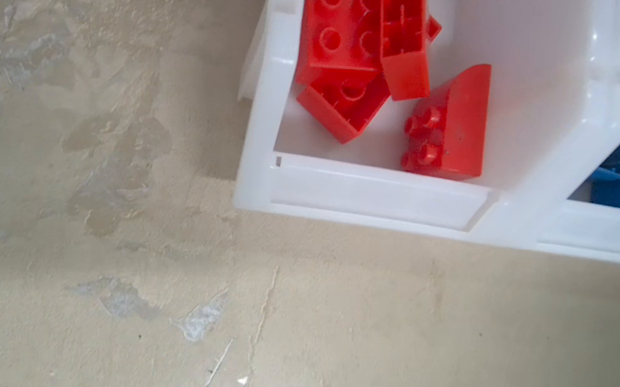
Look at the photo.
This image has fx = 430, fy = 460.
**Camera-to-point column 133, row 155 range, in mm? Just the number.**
192

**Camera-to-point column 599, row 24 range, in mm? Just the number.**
170

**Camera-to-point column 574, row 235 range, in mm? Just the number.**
210

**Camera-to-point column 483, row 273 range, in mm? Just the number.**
239

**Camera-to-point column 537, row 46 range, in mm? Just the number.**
187

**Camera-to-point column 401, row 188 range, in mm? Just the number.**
182

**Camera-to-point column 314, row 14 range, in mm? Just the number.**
176

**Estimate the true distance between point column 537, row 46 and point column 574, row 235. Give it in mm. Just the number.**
80

